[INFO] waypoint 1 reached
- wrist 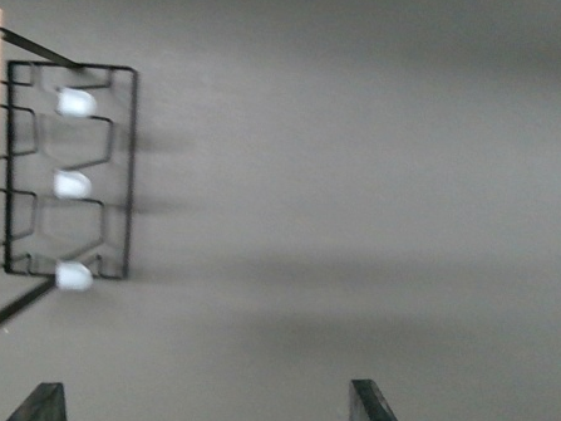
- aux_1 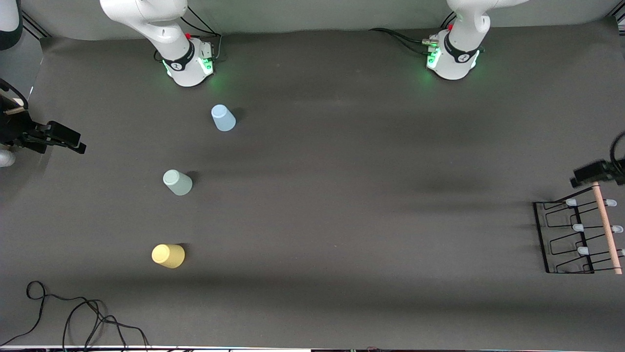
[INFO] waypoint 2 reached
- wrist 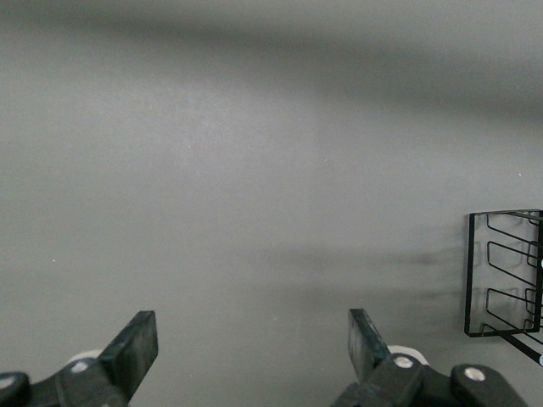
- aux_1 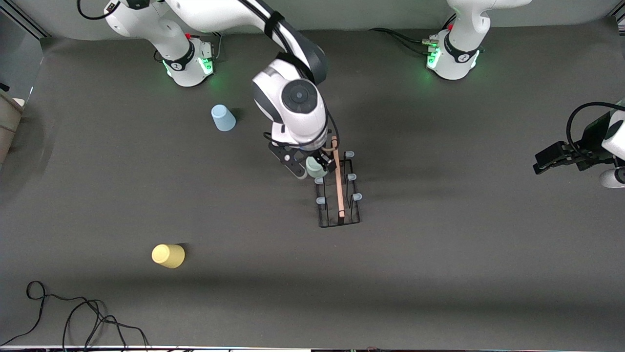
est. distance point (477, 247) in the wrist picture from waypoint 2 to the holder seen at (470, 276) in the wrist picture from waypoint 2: 55 mm
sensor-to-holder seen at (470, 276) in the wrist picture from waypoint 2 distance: 585 mm
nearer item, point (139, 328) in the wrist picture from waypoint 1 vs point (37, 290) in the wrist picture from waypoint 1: point (37, 290) in the wrist picture from waypoint 1
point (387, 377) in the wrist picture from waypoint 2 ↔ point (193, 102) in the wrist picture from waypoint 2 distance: 522 mm
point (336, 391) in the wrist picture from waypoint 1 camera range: 557 mm
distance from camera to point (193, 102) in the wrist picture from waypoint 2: 540 mm
